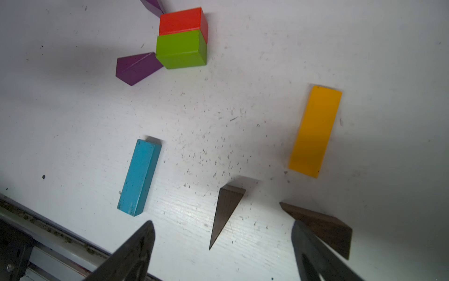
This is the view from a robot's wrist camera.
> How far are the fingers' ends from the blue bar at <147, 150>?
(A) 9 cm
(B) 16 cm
B
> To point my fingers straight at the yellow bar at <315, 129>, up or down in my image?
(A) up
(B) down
A
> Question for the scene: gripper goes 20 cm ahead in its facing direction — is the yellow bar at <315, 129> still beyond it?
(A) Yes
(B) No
B
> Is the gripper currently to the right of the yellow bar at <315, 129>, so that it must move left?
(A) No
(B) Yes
A
